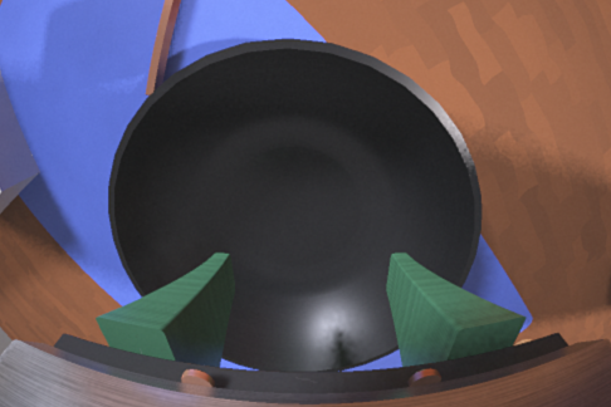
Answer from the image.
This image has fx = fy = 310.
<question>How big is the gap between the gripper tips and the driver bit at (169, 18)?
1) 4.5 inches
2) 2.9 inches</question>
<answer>1</answer>
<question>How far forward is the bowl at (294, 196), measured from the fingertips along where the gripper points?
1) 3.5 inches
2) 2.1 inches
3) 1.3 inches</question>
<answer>2</answer>
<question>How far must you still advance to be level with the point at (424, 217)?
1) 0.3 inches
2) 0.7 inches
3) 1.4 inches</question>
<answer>3</answer>
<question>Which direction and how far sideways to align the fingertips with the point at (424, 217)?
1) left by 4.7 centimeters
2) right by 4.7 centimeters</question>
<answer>2</answer>
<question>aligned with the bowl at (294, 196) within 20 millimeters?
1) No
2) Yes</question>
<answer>2</answer>
